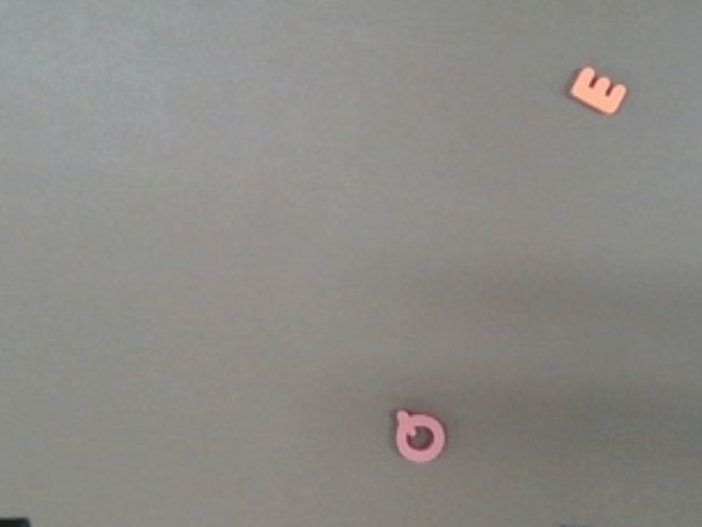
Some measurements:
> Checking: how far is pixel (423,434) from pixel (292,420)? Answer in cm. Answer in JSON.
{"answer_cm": 8.9}
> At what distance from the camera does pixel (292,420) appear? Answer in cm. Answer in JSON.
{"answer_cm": 60.8}
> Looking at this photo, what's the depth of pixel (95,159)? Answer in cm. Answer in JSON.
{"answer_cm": 58.7}
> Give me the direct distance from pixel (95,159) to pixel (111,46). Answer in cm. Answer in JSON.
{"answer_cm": 7.5}
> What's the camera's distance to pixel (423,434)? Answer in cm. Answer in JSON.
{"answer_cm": 60.7}
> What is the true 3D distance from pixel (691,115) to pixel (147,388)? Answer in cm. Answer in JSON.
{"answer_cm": 40.6}
